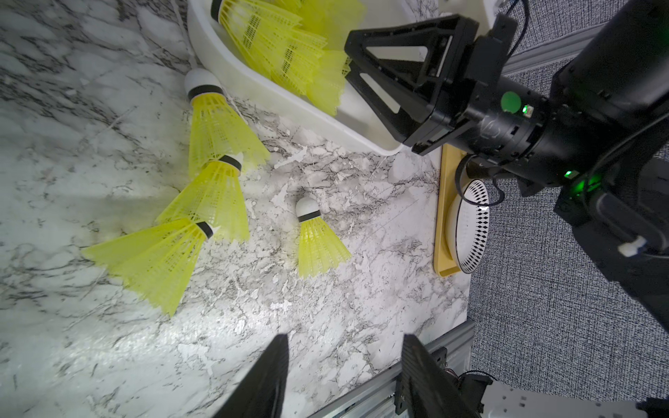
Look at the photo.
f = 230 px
Query: What distance is point (444, 297) from the camera at, in centimeters?
Result: 56 centimetres.
Query: What distance is point (511, 230) from the camera at, in centimeters?
Result: 67 centimetres.
Query: What distance is point (303, 402) from the camera at, in centimeters?
Result: 30 centimetres.
Query: What distance is point (497, 320) from the camera at, in centimeters?
Result: 68 centimetres.
Query: What distance is point (258, 303) from the camera at, in centimeters?
Result: 25 centimetres.
